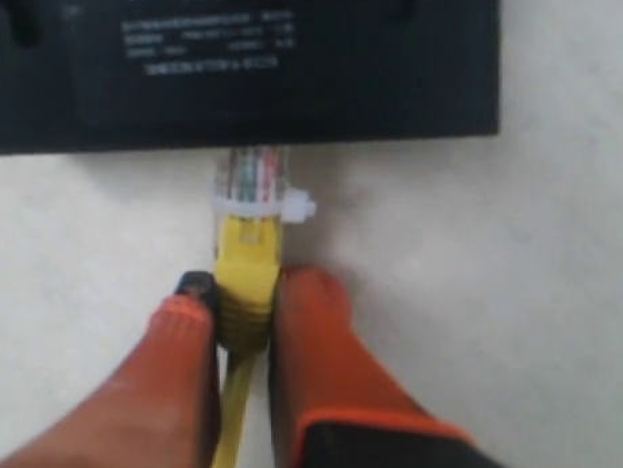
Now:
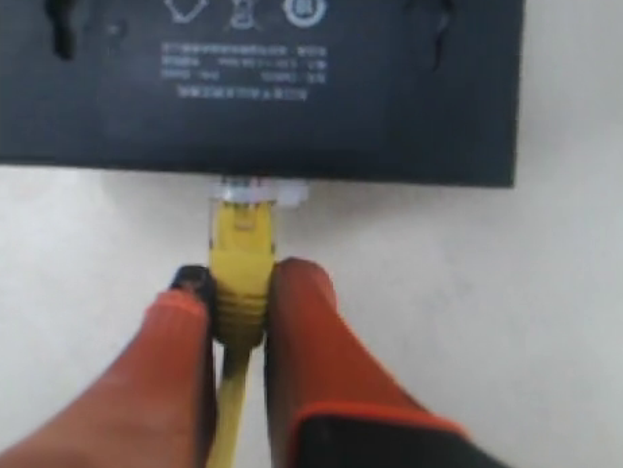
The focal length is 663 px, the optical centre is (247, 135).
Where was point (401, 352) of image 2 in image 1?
[555, 219]
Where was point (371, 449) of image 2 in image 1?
on the gripper
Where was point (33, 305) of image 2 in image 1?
[113, 293]
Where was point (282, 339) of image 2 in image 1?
on the gripper
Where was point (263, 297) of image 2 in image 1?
moved
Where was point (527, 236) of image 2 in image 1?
out of view
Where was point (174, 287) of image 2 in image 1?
on the gripper
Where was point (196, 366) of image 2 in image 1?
on the gripper
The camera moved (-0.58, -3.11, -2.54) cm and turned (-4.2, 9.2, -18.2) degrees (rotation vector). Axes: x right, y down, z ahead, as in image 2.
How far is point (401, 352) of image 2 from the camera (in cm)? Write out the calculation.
In image 1: (555, 219)
Lens distortion: small
With the camera's turn undone = (555, 219) rotated by (4.2, -9.2, 18.2) degrees = (402, 237)
Shift in y = 237 - 352 = -115 px
Pixels from centre = 237 - 135 = 102 px
Depth = (focal length * move down - pixels from centre * move ahead) / shift = (663 * (-3.11) - 102 * (-2.54)) / (-115) = (-2061.93 - (-259.08)) / (-115) = -1802.85 / (-115) = 15.7 cm
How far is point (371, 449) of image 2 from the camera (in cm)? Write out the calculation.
In image 1: it moves with the camera, so can't triangulate
Depth by eye ≈ 6.6 cm
